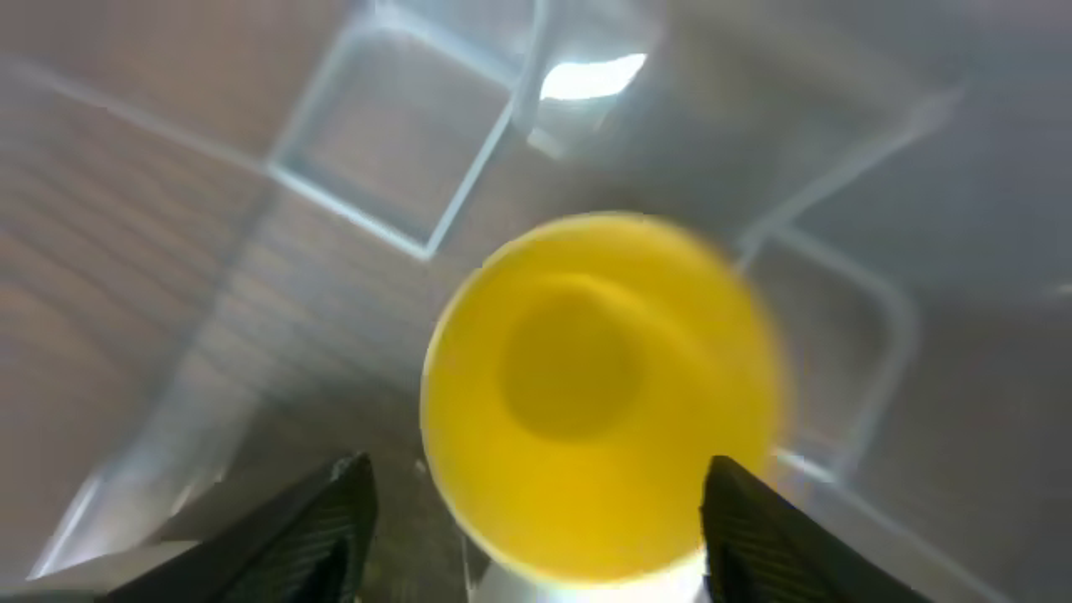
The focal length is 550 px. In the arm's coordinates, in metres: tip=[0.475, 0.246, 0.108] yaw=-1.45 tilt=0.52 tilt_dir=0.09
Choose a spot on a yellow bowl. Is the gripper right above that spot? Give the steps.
Yellow bowl: pixel (560, 417)
Where the gripper would land: (526, 424)
Offset right in the image: about 0.012 m
Offset up in the image: about 0.002 m
Image right, in the arm's axes = (cos(yaw), sin(yaw)) = (cos(-1.45), sin(-1.45)) = (0.121, -0.993)
Image up, in the arm's axes = (-sin(yaw), cos(yaw)) = (0.993, 0.121)
Move = offset right * image right + offset up * image up = 0.012 * (0.121, -0.993) + 0.002 * (0.993, 0.121) = (0.003, -0.012) m
Goal = tip + move = (0.475, 0.246) + (0.003, -0.012) = (0.478, 0.234) m
Length of the move = sqrt(0.003^2 + (-0.012)^2) = 0.012 m
Lined up (within 0.02 m)? 0.012 < 0.02, so yes
